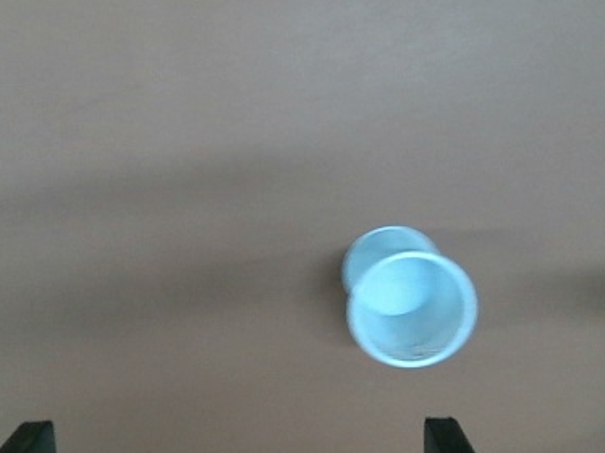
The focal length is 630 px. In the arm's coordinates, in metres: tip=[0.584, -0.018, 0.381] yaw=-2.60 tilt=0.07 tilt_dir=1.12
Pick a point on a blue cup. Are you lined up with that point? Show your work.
Blue cup: pixel (413, 304)
Spot straight below the gripper: (290, 202)
Gap right in the picture ≈ 0.106 m
Gap up in the picture ≈ -0.088 m
Picture right, in the arm's axes = (cos(yaw), sin(yaw)) = (cos(-2.60), sin(-2.60)) = (-0.857, -0.516)
Picture up, in the arm's axes = (-sin(yaw), cos(yaw)) = (0.516, -0.857)
Move = gap right · picture right + gap up · picture up = 0.106 · (-0.857, -0.516) + (-0.088) · (0.516, -0.857) = (-0.136, 0.021) m
Target = tip + move = (0.584, -0.018) + (-0.136, 0.021) = (0.448, 0.003) m
Length of the move = √((-0.136)² + 0.021²) = 0.138 m
Lined up (within 0.02 m)? 0.138 ≥ 0.02, so no
